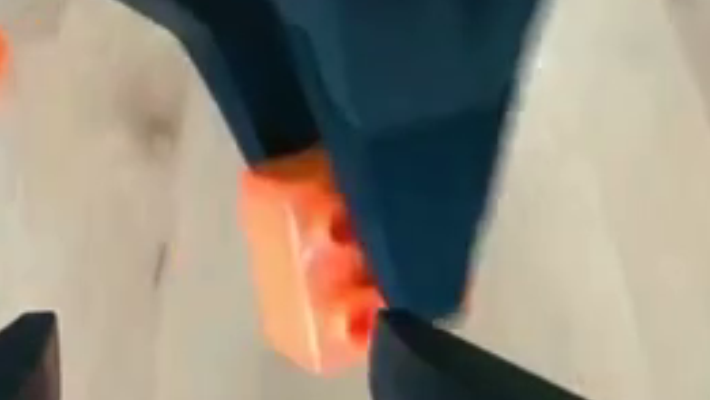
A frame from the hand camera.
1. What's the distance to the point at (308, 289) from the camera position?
Looks like 15.4 cm.
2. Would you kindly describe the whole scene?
An orange block with rounded bumps sits on a pale, wood-like surface, partly covered by a large dark blue angular object coming in from the top. Dark gripper jaws show along the bottom edge, and a bit of something orange is cut off at the left edge. The picture is rather blurry.
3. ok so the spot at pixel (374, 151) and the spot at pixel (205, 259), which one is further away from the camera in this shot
The spot at pixel (205, 259) is further away.
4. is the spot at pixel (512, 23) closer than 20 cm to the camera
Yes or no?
yes
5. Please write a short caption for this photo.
A bright toy-like block partly hidden behind a dark blue object on a pale surface.
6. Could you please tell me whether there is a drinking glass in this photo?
No, there isn't.
